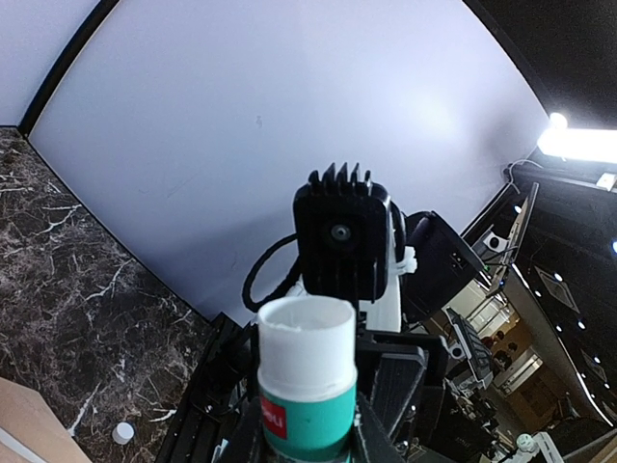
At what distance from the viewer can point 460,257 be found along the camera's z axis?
20.0 cm

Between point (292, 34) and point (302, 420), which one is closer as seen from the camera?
point (302, 420)

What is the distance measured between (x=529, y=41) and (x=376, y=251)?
105.85 inches

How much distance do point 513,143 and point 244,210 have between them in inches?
25.64

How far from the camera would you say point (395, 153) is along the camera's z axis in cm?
67.3

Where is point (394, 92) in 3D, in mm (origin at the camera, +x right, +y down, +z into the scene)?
(200, -298, 640)

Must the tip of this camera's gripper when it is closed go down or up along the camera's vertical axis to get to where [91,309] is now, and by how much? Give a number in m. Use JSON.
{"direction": "down", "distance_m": 0.070}

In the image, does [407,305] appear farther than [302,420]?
Yes

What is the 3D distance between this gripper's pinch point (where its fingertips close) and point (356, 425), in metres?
0.024

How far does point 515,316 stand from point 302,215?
242.34 inches

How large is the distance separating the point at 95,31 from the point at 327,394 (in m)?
0.910

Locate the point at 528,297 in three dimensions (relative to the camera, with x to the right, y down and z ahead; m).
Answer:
(4.072, 1.150, 4.854)

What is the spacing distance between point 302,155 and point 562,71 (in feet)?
7.896

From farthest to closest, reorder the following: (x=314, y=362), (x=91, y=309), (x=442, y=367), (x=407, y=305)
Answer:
(x=91, y=309)
(x=407, y=305)
(x=442, y=367)
(x=314, y=362)

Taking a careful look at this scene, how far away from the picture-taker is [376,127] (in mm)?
660

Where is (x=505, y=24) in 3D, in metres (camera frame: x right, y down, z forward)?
(1.508, -1.527, 1.767)

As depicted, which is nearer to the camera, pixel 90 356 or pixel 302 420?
pixel 302 420

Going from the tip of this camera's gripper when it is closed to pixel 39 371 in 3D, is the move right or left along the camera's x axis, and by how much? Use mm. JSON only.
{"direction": "left", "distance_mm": 330}

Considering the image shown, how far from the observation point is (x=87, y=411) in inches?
12.46

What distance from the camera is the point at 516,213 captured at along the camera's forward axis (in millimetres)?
677

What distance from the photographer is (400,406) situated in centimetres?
11.1

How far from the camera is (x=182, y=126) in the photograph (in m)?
0.664

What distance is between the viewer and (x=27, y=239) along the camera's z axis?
1.402 feet

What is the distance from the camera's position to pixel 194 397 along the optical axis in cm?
47.6

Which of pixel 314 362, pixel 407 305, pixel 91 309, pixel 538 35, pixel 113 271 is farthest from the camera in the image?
pixel 538 35

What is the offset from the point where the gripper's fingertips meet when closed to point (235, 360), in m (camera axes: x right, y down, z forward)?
(-0.108, 0.155, 0.418)

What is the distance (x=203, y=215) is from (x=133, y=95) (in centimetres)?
32.7
